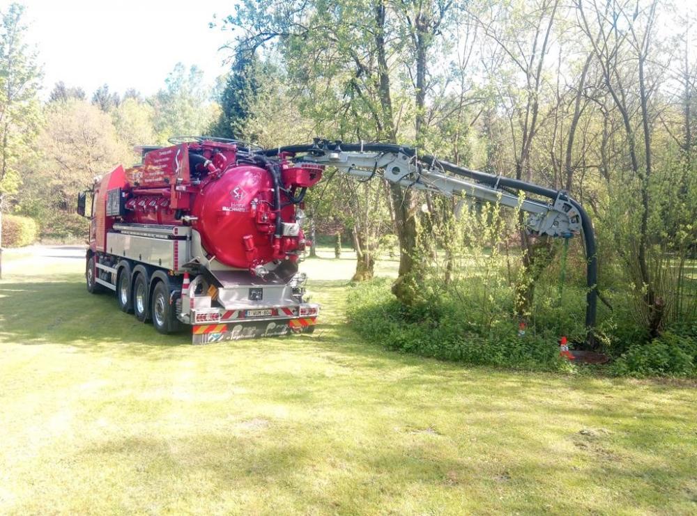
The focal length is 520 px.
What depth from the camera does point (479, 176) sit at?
8.13 metres

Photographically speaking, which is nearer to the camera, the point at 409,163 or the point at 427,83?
the point at 409,163

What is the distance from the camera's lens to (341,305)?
513 inches

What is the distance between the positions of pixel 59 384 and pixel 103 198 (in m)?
7.85

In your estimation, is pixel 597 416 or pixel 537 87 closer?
pixel 597 416

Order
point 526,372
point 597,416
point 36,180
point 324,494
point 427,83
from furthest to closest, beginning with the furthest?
point 36,180
point 427,83
point 526,372
point 597,416
point 324,494

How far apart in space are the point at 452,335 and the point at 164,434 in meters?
4.56

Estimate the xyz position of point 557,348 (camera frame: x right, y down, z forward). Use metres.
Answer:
(2.96, 1.29, 7.37)

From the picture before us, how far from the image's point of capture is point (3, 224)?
32469mm

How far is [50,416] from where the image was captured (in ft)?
16.6

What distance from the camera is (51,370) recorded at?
6648 mm

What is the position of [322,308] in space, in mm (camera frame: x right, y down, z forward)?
(-632, 1213, 12555)

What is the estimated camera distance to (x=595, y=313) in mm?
7738

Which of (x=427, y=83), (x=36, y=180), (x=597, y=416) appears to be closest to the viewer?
(x=597, y=416)

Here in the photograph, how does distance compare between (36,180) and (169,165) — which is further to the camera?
(36,180)

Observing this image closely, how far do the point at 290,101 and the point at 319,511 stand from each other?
11.1m

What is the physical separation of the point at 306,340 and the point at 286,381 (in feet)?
7.74

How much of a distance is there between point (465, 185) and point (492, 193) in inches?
16.6

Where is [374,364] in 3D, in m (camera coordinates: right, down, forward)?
(0.37, 1.50, 7.30)

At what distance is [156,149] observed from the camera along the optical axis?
10102 millimetres

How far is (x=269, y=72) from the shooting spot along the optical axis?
13023 mm

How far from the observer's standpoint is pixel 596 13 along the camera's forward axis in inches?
347

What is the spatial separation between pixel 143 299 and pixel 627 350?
827 cm
